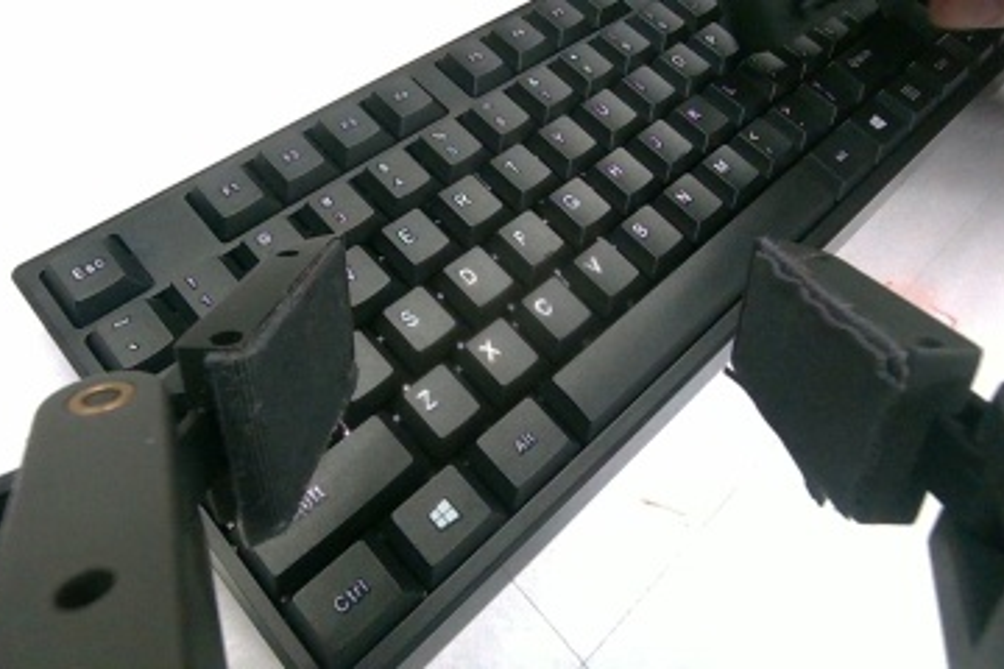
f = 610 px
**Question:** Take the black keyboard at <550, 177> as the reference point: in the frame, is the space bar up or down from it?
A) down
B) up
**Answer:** A

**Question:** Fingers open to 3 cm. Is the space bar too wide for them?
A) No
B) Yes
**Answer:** A

